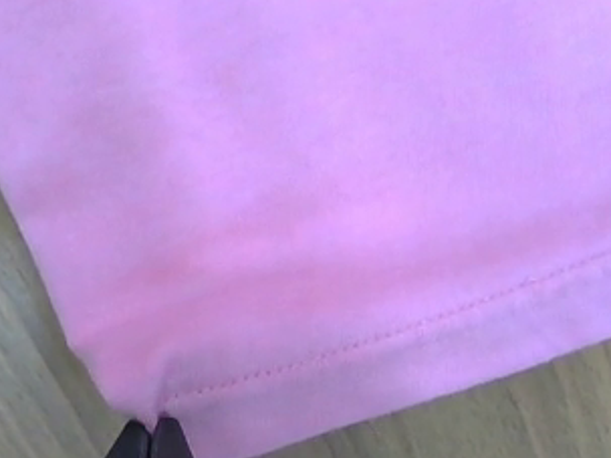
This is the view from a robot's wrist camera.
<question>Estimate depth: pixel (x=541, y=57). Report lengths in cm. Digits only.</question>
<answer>17.4</answer>
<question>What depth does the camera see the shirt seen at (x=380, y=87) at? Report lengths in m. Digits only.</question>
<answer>0.169</answer>
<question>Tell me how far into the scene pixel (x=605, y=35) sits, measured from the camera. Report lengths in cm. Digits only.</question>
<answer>17.6</answer>
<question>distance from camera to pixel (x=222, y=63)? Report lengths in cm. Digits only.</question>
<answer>16.1</answer>
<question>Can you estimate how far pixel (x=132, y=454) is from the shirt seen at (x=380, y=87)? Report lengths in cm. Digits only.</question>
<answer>9.1</answer>
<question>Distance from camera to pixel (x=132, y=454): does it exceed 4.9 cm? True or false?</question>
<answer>True.</answer>
